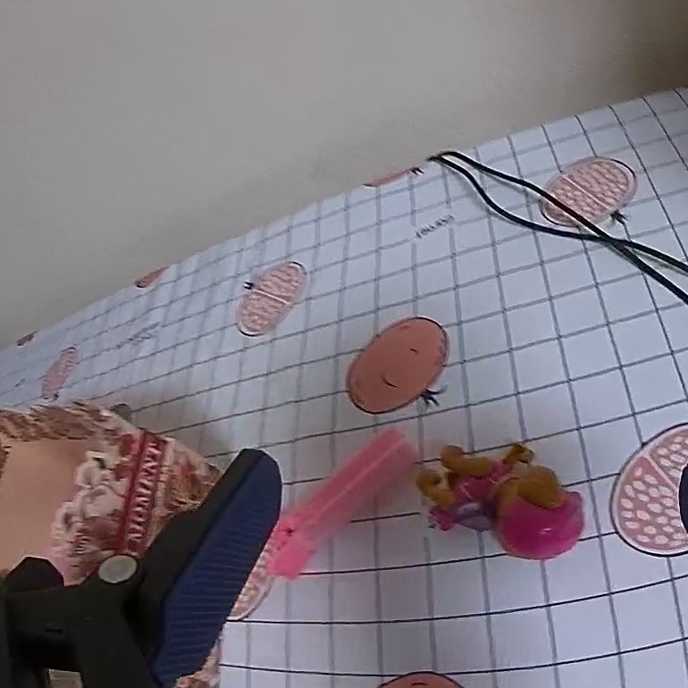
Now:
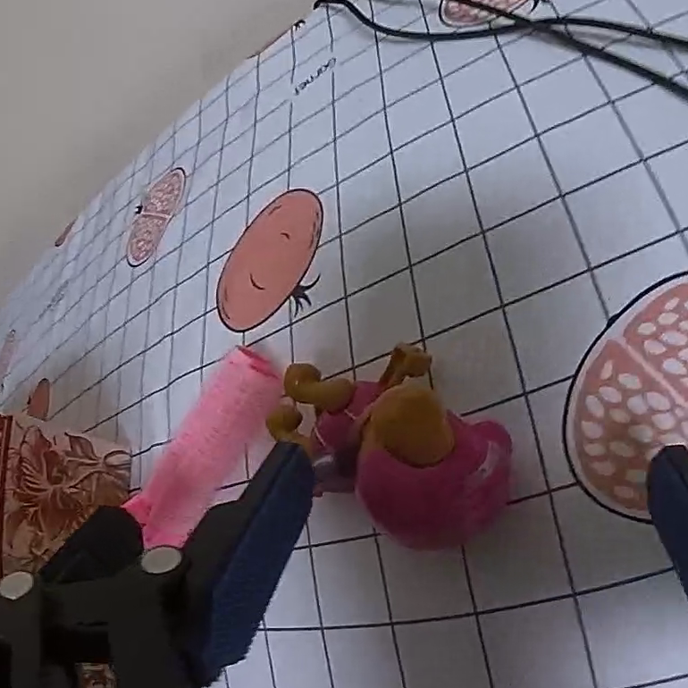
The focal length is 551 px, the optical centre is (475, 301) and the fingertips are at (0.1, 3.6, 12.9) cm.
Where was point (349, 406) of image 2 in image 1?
[491, 475]
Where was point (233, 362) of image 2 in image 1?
[387, 435]
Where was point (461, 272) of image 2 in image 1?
[552, 404]
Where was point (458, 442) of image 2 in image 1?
[566, 500]
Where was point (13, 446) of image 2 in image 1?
[167, 464]
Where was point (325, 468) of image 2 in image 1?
[470, 511]
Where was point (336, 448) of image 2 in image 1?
[480, 499]
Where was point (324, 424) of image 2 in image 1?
[470, 484]
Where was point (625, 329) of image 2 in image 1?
[650, 450]
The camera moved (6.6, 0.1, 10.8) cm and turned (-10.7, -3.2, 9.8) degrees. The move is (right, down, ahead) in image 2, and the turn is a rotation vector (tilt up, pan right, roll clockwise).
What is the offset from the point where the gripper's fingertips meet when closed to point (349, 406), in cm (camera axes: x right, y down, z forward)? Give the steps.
Same point in image 1: (491, 475)
Lens distortion: small
With the camera's turn undone = (491, 475) rotated by (10.7, 3.2, -9.8) degrees = (540, 360)
Disparity in x = 540 − 349 = 191 px
Pixels from centre = 540 − 475 = 65 px
Depth = (focal length × move right − pixels from centre × move ahead) ÷ disparity = (551 × 6.6 − 65 × 10.8) ÷ 191 = (3636.6 − 702) ÷ 191 = 2934.6 ÷ 191 = 15.4 cm
Right of the camera = (x − centre x) × depth ÷ focal length = (349 − 475) × 15.4 ÷ 551 = -3.5 cm
Down from the camera = (y − centre y) × depth ÷ focal length = (406 − 301) × 15.4 ÷ 551 = 2.9 cm
Offset = (right, down, depth) − fingertips = (-3.5, 2.9, 15.4) − (0.1, 3.6, 12.9) = (-3.6, -0.7, 2.5) cm
Would the fingertips close on that exact spot? no
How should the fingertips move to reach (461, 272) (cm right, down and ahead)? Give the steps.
Same point in image 1: (552, 404)
Lens distortion: small
With the camera's turn undone = (552, 404) rotated by (10.7, 3.2, -9.8) degrees = (590, 284)
Disparity in x = 590 − 461 = 129 px
Pixels from centre = 590 − 475 = 115 px
Depth = (focal length × move right − pixels from centre × move ahead) ÷ disparity = (551 × 6.6 − 115 × 10.8) ÷ 129 = (3636.6 − 1242) ÷ 129 = 2394.6 ÷ 129 = 18.6 cm
Right of the camera = (x − centre x) × depth ÷ focal length = (461 − 475) × 18.6 ÷ 551 = -0.5 cm
Down from the camera = (y − centre y) × depth ÷ focal length = (272 − 301) × 18.6 ÷ 551 = -1.0 cm
Offset = (right, down, depth) − fingertips = (-0.5, -1.0, 18.6) − (0.1, 3.6, 12.9) = (-0.6, -4.6, 5.7) cm
Would the fingertips close on that exact spot? no
